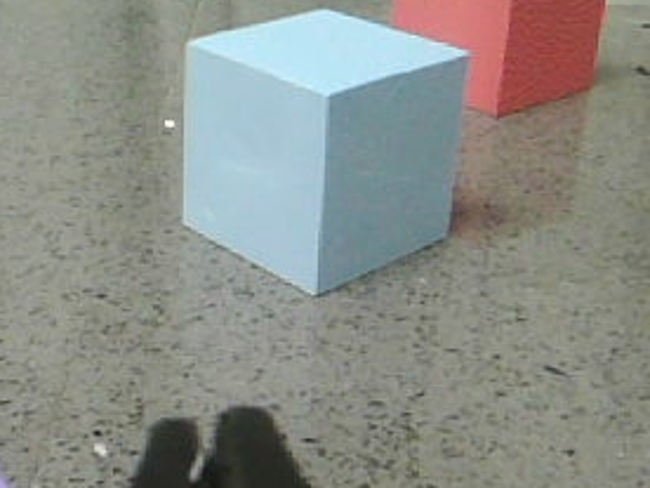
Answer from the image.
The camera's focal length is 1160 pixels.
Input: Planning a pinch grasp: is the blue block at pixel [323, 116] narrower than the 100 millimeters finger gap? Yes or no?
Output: yes
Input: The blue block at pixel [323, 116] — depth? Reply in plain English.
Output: Its depth is about 309 millimeters.
